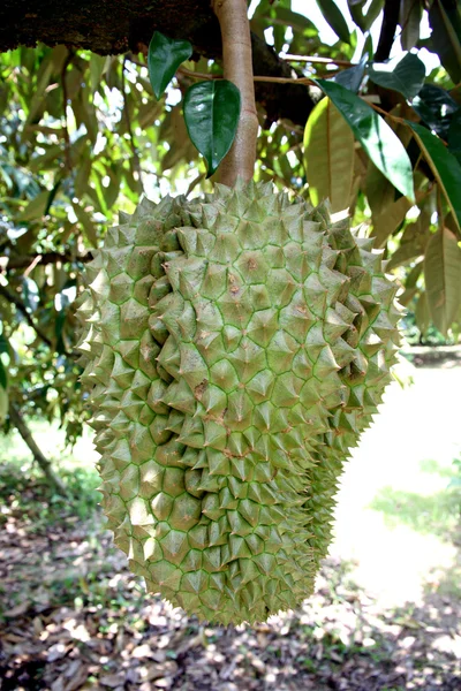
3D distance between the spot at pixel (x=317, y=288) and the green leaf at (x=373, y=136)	11.5 centimetres
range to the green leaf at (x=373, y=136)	61.3 centimetres
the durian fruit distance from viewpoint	57.6 centimetres
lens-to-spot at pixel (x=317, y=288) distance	58.9 centimetres
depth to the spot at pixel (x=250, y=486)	60.6 centimetres
